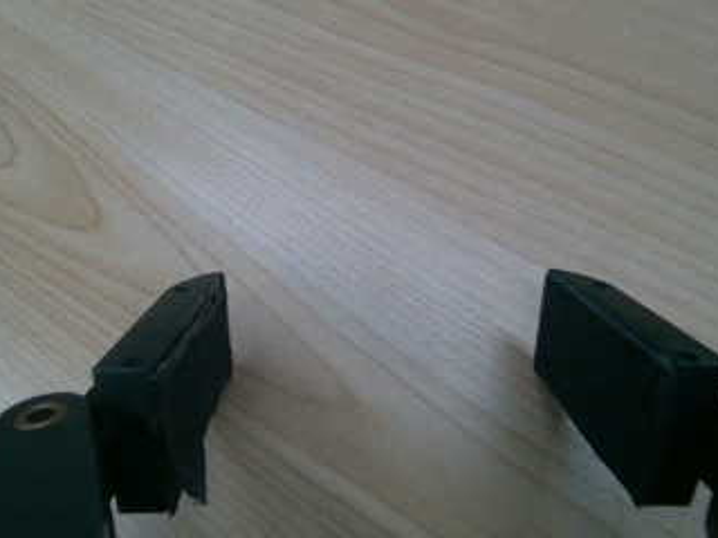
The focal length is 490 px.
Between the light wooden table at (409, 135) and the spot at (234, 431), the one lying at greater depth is the light wooden table at (409, 135).
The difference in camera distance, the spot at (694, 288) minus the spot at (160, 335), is 6 cm.
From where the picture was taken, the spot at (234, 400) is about 12 cm away.
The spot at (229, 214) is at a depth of 14 cm.
